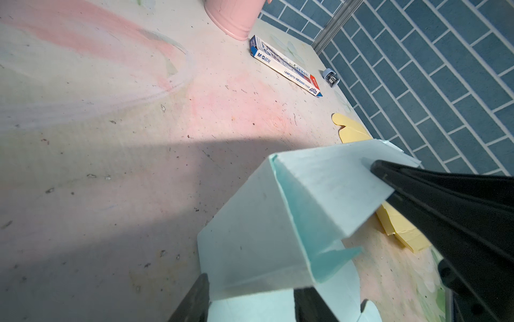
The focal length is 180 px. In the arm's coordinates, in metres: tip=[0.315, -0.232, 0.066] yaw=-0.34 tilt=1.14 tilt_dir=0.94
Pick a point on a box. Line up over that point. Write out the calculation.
Box: pixel (265, 52)
Spot straight below the gripper: (248, 280)
Error right in the picture ≈ 0.060 m
Error up in the picture ≈ 0.368 m
Picture right, in the arm's axes = (cos(yaw), sin(yaw)) = (cos(-0.34), sin(-0.34)) = (0.943, -0.333)
Picture up, in the arm's axes = (-sin(yaw), cos(yaw)) = (0.333, 0.943)
Move = error right × picture right + error up × picture up = 0.060 × (0.943, -0.333) + 0.368 × (0.333, 0.943) = (0.179, 0.327) m
Target = tip + move = (0.315, -0.232) + (0.179, 0.327) = (0.494, 0.095) m
Distance to move = √(0.179² + 0.327²) = 0.373 m
Lined up to begin with (within 0.02 m)? 0.373 ≥ 0.02, so no
